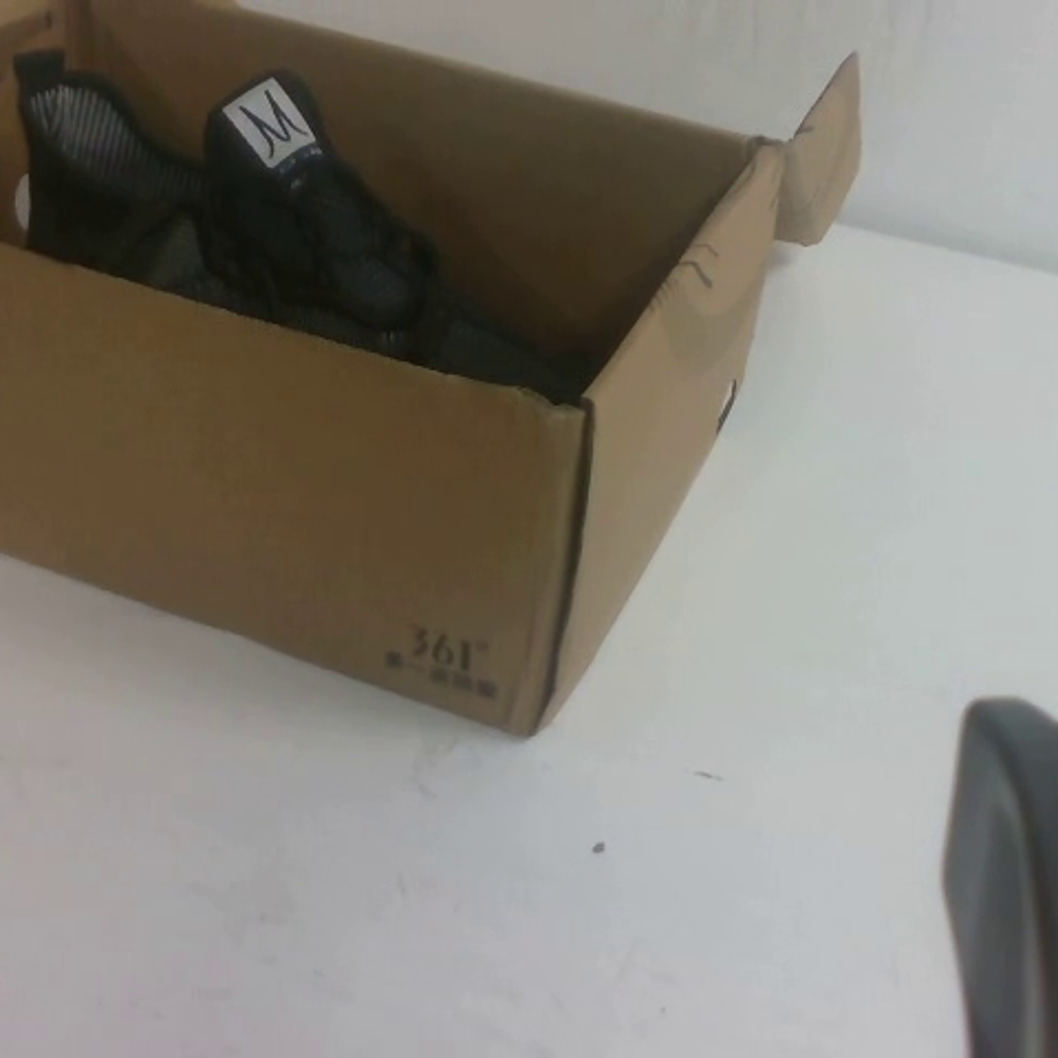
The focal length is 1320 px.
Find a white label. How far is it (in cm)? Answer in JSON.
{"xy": [267, 120], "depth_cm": 48.8}
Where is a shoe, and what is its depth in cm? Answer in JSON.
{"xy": [267, 232], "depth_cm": 48.8}
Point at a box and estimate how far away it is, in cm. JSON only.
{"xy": [439, 538], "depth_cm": 36.3}
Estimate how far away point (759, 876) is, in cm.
37.7
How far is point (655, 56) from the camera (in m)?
0.733
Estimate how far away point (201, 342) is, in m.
0.351
